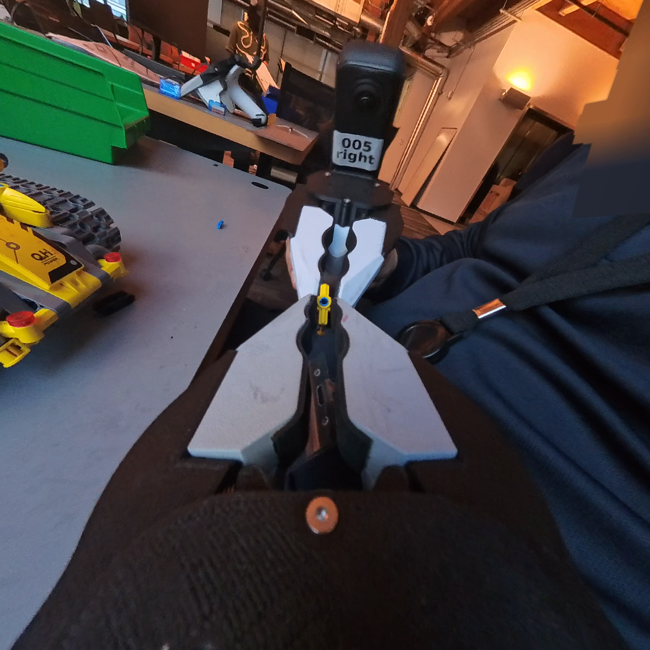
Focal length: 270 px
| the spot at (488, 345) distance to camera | 172 mm |
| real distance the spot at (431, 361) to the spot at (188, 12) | 1687 mm |
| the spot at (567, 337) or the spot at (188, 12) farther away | The spot at (188, 12) |
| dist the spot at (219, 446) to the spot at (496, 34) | 6648 mm |
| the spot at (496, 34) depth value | 4182 mm |
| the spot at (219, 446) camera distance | 65 mm |
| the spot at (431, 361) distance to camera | 172 mm |
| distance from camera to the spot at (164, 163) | 468 mm |
